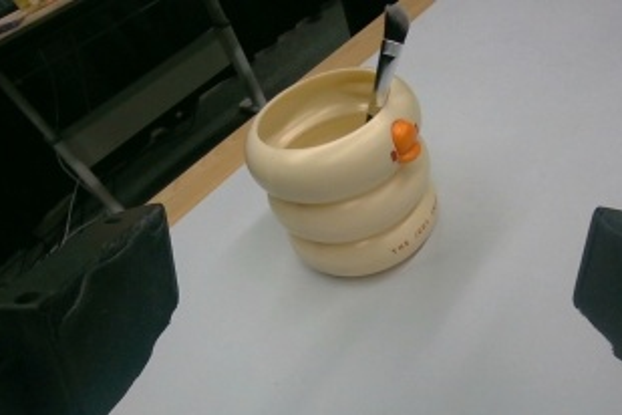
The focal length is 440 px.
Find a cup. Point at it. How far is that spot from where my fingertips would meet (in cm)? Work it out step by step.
Where the fingertips would meet: pixel (383, 249), depth ≈ 11.2 cm
Cup: pixel (349, 176), depth ≈ 22.1 cm
Ahead = object depth - fingertip depth = 22.1 - 11.2 = 10.9 cm
Right of the fingertips ≈ -0.7 cm
Down from the fingertips ≈ -3.5 cm
Distance = √(ahead² + right² + down²) = √(10.9² + (-0.7)² + (-3.5)²) = 11.5 cm
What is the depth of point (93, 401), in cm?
6.8
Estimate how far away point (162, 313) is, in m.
0.09
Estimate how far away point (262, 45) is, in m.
2.32
